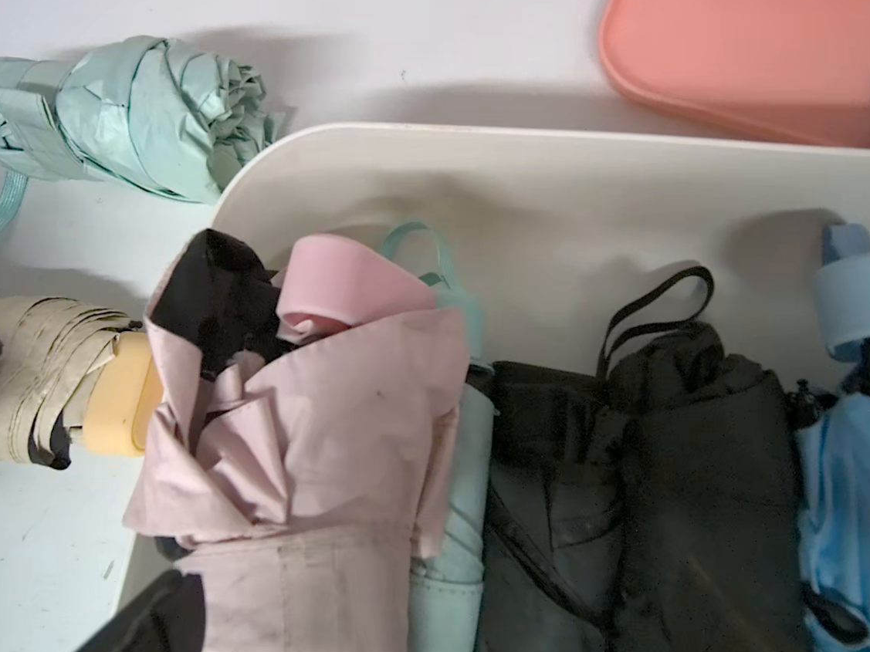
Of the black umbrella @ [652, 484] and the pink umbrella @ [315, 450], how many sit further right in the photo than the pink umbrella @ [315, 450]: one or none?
One.
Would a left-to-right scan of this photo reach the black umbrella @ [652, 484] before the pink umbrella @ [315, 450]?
No.
